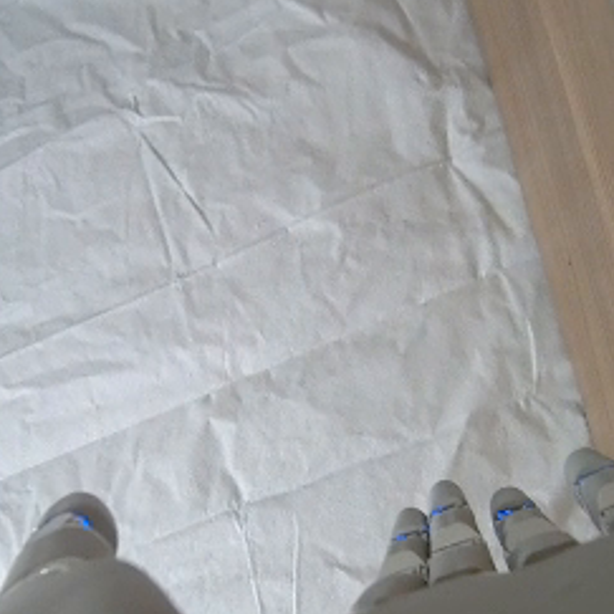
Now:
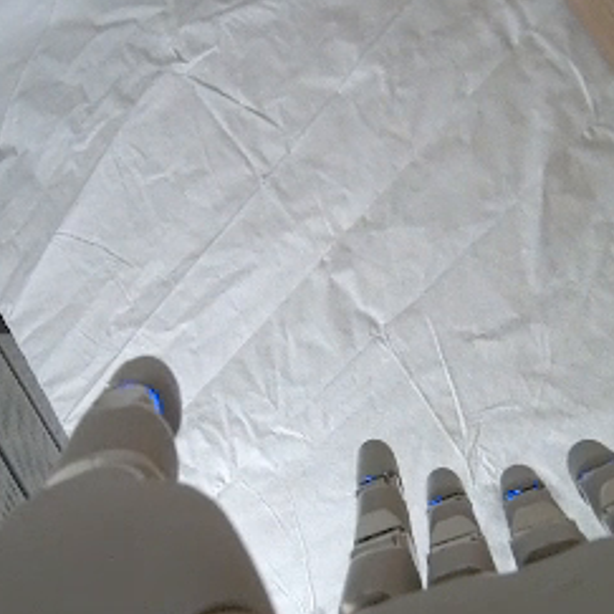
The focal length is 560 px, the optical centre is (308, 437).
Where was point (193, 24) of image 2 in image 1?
[164, 82]
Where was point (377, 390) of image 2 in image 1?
[212, 572]
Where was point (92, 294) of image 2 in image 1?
out of view
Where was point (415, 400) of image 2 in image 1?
[249, 605]
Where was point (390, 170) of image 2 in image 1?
[312, 338]
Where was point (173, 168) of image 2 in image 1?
[84, 214]
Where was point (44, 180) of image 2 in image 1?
out of view
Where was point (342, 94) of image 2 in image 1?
[290, 234]
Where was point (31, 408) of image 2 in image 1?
out of view
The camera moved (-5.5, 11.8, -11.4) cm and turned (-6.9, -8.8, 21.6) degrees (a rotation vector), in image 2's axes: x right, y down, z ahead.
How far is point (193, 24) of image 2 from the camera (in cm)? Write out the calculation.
In image 1: (164, 82)
Lens distortion: small, but non-square pixels can throw off triangulation
Depth by eye: about 70.6 cm
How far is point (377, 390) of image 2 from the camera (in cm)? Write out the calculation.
In image 1: (212, 572)
Lens distortion: small, but non-square pixels can throw off triangulation
Depth by eye: about 67.8 cm
